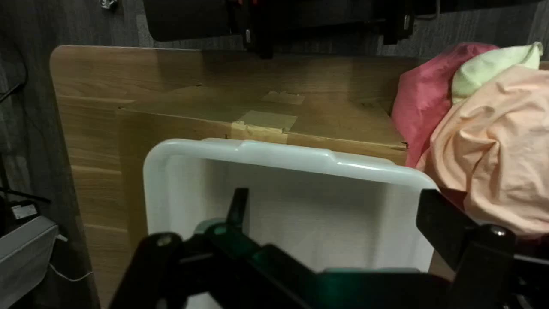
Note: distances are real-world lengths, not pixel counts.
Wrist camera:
* **pixel [441, 280] to pixel [261, 184] straight line:** 30 cm.
* **pixel [194, 112] depth:** 42 cm.
* **real distance pixel [131, 31] to pixel [21, 222]:** 134 cm.
* **estimated 3D distance, pixel [17, 71] to pixel [67, 117]:** 130 cm.
* **range to pixel [67, 117]:** 73 cm.
* **pixel [131, 31] depth (from camera):** 151 cm.
* **more distant: pixel [17, 71] or pixel [441, 280]:** Pixel [17, 71].
* **pixel [21, 222] vs pixel [261, 184] farther:** Pixel [21, 222].
